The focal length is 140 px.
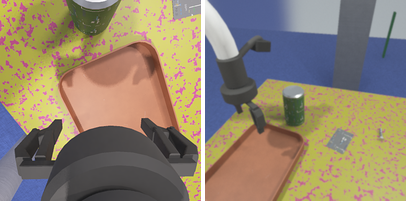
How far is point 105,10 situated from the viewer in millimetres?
133

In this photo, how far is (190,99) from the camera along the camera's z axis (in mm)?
285

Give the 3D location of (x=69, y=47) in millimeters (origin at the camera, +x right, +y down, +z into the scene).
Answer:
(-55, -92, 240)

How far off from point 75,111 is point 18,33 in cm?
16.5

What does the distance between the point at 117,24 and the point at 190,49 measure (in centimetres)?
14.3

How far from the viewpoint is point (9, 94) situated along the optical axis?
0.250m

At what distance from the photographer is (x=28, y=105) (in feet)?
0.848

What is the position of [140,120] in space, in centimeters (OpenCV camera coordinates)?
(8.1, 4.1, 28.4)

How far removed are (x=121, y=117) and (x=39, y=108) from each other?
0.162m

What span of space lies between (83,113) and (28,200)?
1.693 meters

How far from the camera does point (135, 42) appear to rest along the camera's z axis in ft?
0.734

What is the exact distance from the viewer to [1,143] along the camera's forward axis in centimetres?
123.0

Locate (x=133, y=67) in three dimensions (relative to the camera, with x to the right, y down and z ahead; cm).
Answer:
(6.0, -6.0, 25.6)

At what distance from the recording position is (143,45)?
243 mm

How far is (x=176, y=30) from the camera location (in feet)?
0.819

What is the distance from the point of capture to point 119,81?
260 millimetres

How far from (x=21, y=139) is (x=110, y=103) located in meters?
0.411
